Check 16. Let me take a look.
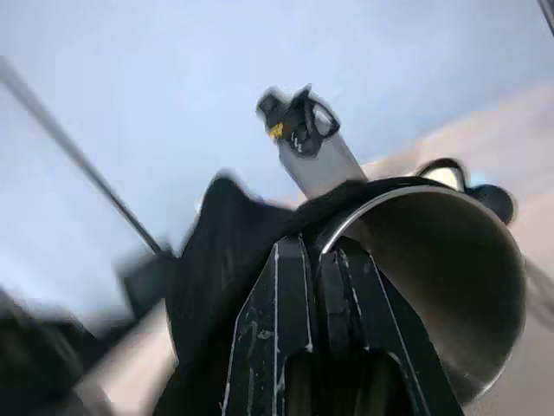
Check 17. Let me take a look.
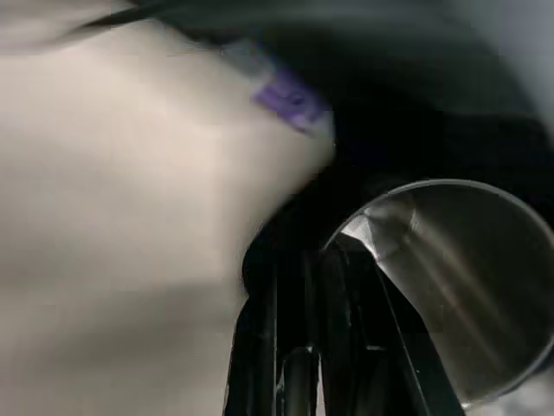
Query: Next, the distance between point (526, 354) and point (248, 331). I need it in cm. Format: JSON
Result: {"result_cm": 7.0}
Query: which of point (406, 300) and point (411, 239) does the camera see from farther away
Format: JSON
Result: {"result": "point (411, 239)"}
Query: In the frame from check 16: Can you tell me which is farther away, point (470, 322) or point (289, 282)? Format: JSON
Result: {"result": "point (470, 322)"}
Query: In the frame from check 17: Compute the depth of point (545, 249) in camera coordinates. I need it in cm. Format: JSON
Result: {"result_cm": 7.8}
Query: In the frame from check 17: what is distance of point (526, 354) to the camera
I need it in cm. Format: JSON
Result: {"result_cm": 8.1}
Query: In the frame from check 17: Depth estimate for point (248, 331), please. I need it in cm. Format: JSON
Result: {"result_cm": 6.1}
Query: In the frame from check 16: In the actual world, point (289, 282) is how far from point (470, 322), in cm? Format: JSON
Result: {"result_cm": 8.7}
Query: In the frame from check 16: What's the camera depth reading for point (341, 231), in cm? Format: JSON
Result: {"result_cm": 8.7}
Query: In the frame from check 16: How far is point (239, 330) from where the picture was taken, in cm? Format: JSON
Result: {"result_cm": 6.4}
